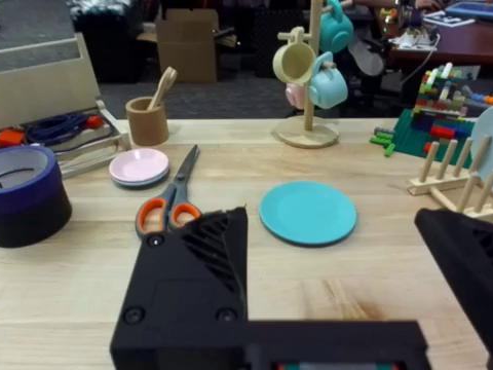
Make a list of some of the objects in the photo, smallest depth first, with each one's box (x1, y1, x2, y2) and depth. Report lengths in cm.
1. light blue plate: [260, 181, 357, 246]; 45.0 cm
2. orange-handled scissors: [135, 145, 201, 238]; 45.8 cm
3. blue mug: [308, 51, 348, 109]; 51.2 cm
4. cream mug: [272, 27, 316, 84]; 51.4 cm
5. blue mug: [319, 0, 353, 53]; 51.6 cm
6. pink plate: [109, 148, 168, 182]; 52.2 cm
7. wooden cup: [125, 97, 168, 146]; 57.0 cm
8. wooden mug tree: [273, 0, 353, 148]; 60.7 cm

